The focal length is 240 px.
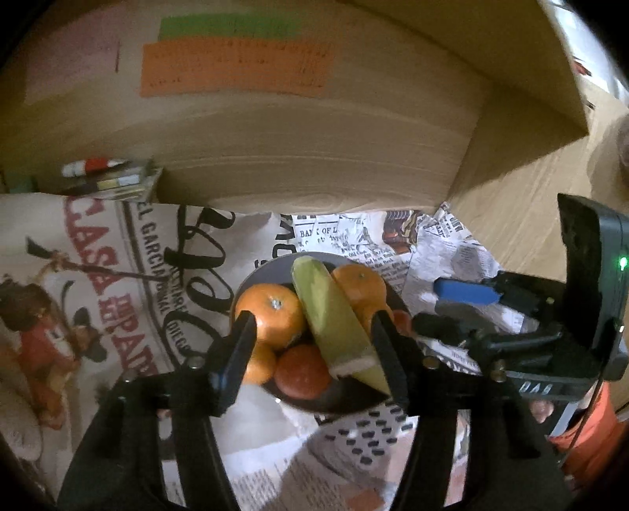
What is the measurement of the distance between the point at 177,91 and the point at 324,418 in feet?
1.116

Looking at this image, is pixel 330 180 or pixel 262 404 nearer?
pixel 262 404

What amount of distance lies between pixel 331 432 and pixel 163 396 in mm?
160

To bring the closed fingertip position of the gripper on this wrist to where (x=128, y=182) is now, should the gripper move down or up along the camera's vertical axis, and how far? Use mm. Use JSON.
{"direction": "up", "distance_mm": 100}

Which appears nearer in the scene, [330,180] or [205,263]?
[205,263]

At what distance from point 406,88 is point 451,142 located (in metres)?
0.150

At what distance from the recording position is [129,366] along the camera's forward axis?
0.158 m

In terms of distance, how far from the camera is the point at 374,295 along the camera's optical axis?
8.83 inches

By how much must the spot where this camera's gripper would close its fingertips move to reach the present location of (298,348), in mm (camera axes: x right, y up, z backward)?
(-12, -39, -47)

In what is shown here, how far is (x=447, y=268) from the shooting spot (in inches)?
14.71

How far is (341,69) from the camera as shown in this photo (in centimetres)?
22.1

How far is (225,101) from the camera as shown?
20.5cm

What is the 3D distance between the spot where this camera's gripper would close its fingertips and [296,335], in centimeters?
7.1

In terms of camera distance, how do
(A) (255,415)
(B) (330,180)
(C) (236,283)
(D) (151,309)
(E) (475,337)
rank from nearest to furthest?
(E) (475,337) < (A) (255,415) < (D) (151,309) < (C) (236,283) < (B) (330,180)

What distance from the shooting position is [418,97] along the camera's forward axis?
0.273 m

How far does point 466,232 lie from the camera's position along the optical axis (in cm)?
40.4

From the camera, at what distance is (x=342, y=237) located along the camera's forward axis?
1.238ft

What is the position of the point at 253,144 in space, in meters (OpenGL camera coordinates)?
(-0.070, 0.125, -0.252)

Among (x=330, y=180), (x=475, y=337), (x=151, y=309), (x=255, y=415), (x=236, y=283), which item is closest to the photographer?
(x=475, y=337)

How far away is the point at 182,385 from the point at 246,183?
0.258 meters

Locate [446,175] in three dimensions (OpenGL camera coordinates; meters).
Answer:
(0.253, 0.149, -0.399)

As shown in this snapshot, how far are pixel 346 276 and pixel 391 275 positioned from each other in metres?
0.136

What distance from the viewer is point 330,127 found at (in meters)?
0.272

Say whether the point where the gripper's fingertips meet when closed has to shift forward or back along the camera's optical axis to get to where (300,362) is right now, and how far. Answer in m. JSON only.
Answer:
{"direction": "forward", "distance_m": 0.035}

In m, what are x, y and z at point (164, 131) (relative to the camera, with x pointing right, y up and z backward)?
(-0.159, 0.130, -0.197)

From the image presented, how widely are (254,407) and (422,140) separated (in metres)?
0.416

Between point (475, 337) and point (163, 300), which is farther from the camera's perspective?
point (163, 300)
